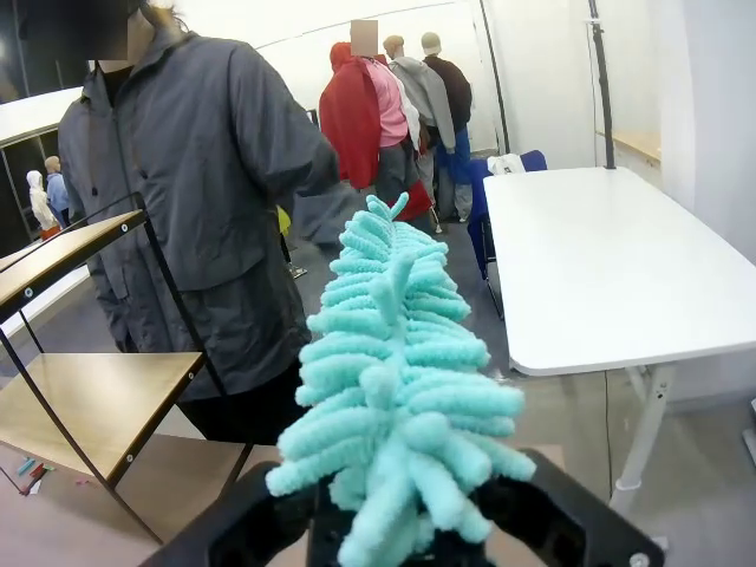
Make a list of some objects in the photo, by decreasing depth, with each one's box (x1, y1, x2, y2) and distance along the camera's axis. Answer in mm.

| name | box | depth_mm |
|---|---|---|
| clothed mannequin | [422, 32, 472, 222] | 3361 |
| clothed mannequin | [383, 35, 456, 198] | 2838 |
| white cloth | [487, 154, 526, 175] | 2270 |
| white cloth | [390, 72, 421, 151] | 2269 |
| clothed mannequin | [319, 43, 431, 233] | 2161 |
| black metal pole | [588, 0, 615, 169] | 1202 |
| clothed mannequin | [59, 2, 354, 445] | 551 |

